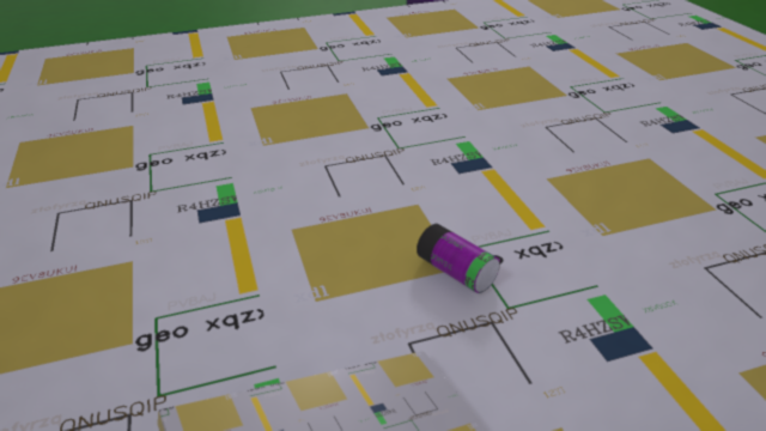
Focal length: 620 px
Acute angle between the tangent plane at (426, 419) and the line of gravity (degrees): 74 degrees
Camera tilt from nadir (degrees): 54 degrees
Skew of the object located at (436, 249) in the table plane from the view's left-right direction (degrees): 46 degrees
